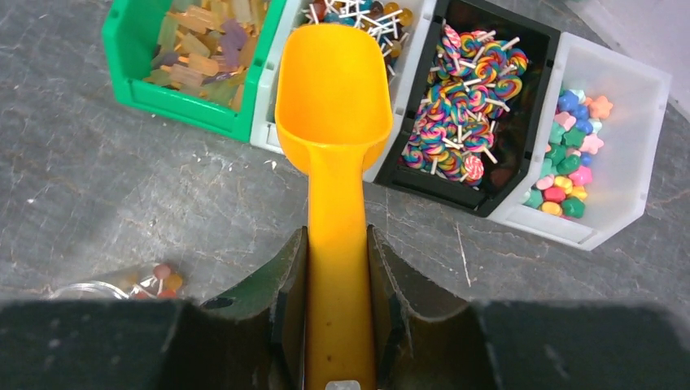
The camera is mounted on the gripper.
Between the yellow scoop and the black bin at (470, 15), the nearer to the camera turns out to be the yellow scoop.
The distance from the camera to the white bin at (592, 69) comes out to 343 mm.
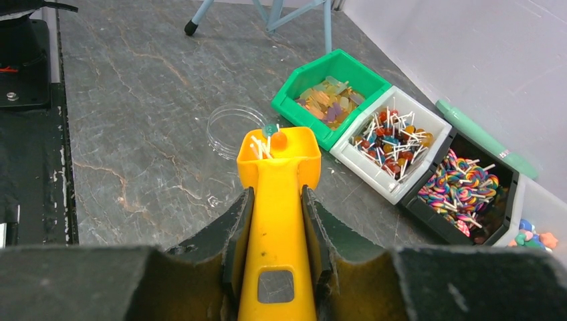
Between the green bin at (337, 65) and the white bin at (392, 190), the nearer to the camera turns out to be the white bin.
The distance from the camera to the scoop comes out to 153 mm.
